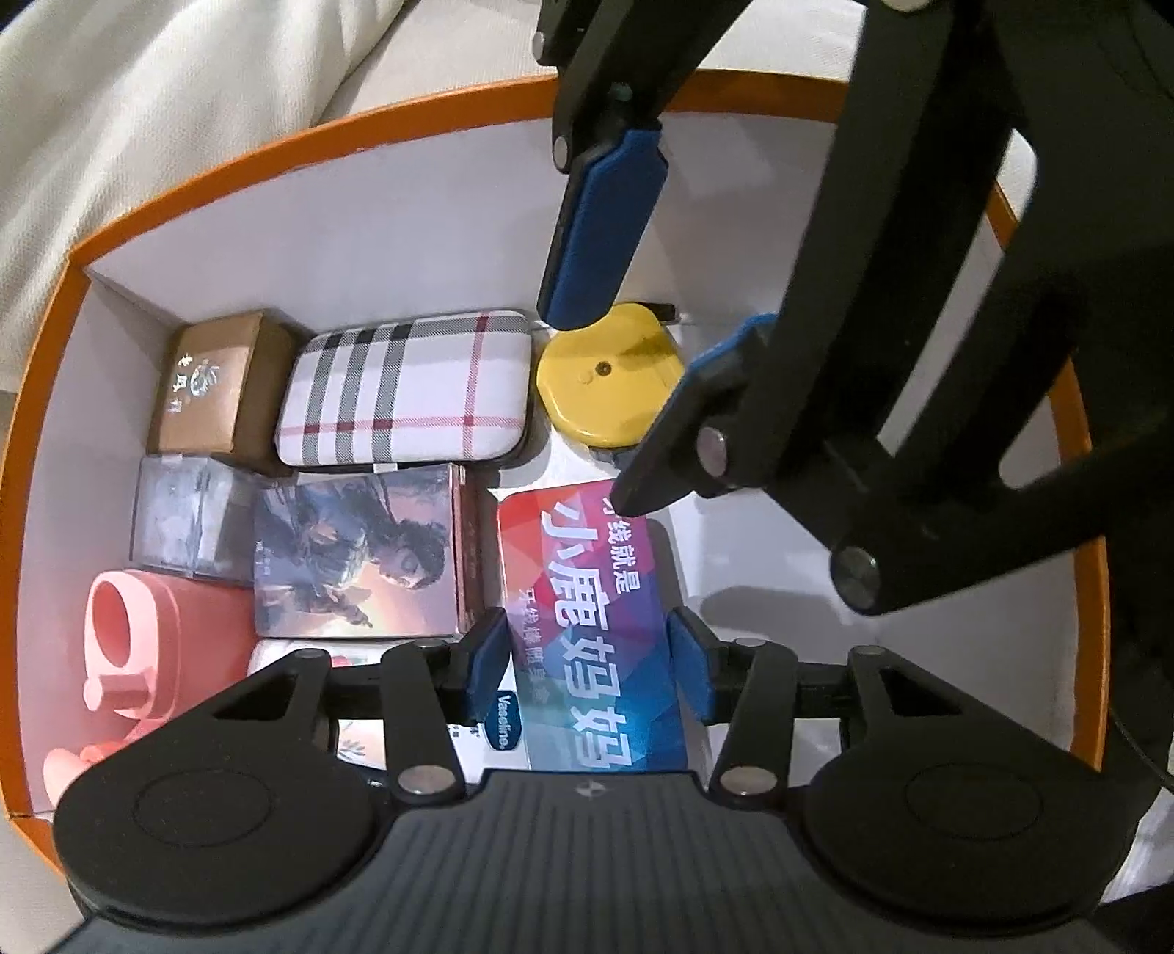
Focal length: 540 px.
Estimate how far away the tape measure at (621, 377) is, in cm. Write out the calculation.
True size ≈ 4.7 cm
Opposite edges: (547, 414), (677, 350)
Apparent size = √((677 − 547)² + (414 − 350)²) = 145 px
Distance = focal length × true size / apparent size = 540 × 4.7 / 145 = 17.5 cm
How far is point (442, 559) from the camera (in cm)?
16.3
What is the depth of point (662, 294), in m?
0.180
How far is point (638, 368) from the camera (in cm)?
16.9
